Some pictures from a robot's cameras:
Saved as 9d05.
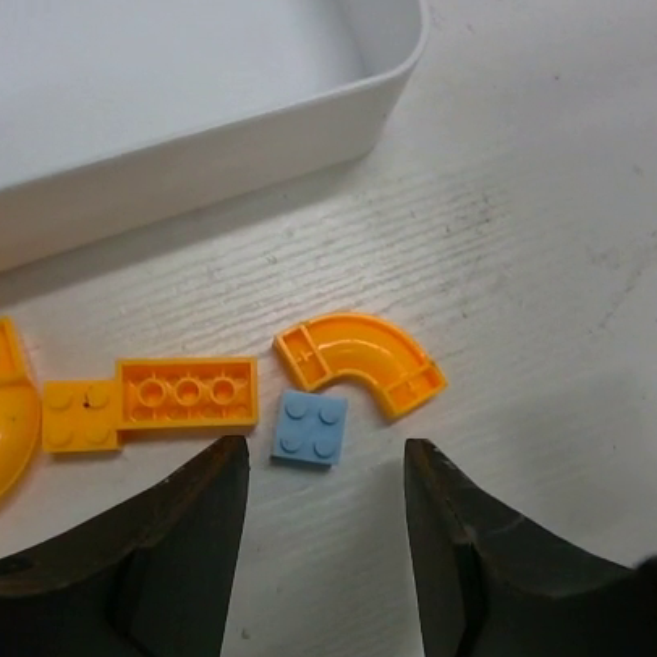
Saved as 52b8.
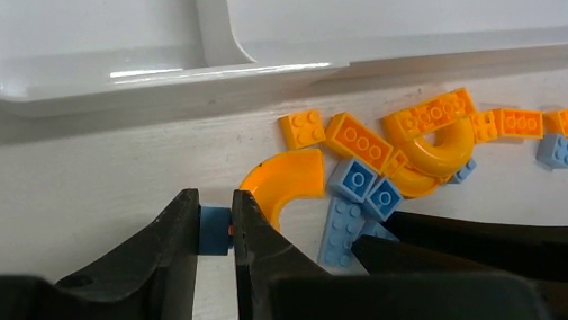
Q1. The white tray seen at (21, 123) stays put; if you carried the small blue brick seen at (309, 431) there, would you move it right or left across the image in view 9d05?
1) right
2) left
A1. 2

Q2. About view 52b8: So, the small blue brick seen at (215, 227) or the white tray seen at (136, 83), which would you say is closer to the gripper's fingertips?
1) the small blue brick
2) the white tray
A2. 1

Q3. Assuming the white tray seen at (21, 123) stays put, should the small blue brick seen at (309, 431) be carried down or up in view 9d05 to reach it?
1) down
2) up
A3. 2

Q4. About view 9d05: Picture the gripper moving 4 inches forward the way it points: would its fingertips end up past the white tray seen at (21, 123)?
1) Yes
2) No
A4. 1

